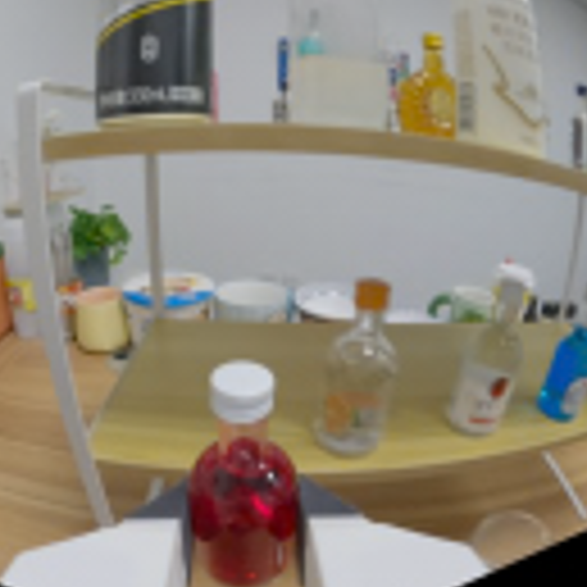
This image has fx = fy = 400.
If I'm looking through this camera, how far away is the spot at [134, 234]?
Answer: 1.95m
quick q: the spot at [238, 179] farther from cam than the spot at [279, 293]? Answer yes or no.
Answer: yes
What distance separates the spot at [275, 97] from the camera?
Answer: 1.78m
